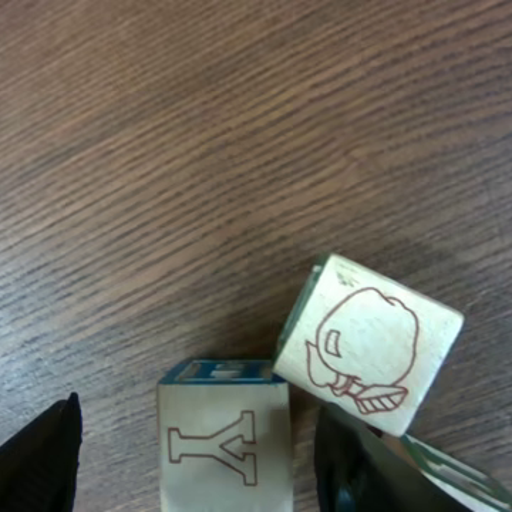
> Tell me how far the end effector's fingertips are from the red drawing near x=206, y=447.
11mm
